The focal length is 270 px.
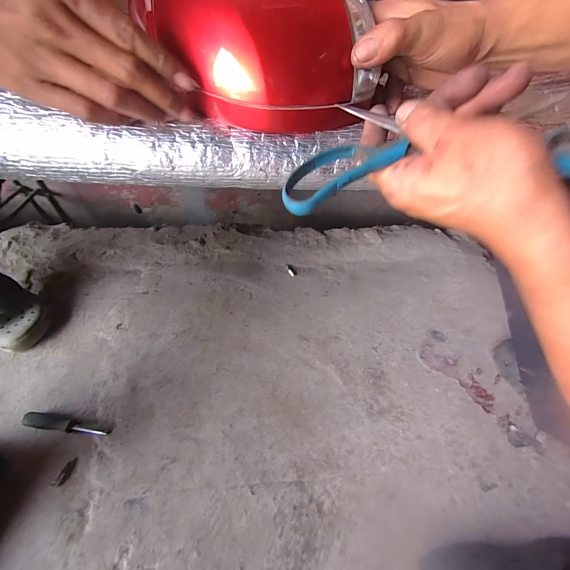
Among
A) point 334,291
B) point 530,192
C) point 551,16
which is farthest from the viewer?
point 334,291

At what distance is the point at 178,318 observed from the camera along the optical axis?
2.034 feet

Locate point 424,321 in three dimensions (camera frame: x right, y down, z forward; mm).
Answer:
(324, 85, 631)

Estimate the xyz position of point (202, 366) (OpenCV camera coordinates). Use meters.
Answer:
(-0.168, 0.167, 0.556)

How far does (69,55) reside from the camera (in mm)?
180

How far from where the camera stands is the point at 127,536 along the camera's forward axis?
0.393 meters

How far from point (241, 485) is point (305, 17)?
59.7 centimetres

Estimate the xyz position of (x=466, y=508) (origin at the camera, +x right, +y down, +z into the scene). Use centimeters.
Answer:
(27.8, 34.1, 41.6)

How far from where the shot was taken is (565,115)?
0.245 m

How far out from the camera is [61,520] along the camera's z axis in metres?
0.407

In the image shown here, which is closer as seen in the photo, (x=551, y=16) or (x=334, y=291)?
(x=551, y=16)

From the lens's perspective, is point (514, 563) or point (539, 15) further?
point (514, 563)

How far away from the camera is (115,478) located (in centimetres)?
43.3

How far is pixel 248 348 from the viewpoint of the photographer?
1.910ft

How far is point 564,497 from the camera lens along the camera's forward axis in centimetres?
42.0

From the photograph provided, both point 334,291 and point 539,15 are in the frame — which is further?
point 334,291

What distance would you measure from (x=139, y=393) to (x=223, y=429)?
17.9 cm

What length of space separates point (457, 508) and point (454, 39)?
0.586 metres

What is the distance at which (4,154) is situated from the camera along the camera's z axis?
231 mm

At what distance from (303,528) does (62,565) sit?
33.8 centimetres

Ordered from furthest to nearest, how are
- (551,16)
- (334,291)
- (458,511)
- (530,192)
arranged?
1. (334,291)
2. (458,511)
3. (551,16)
4. (530,192)

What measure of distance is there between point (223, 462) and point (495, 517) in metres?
0.425

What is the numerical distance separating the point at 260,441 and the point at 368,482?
0.187 metres
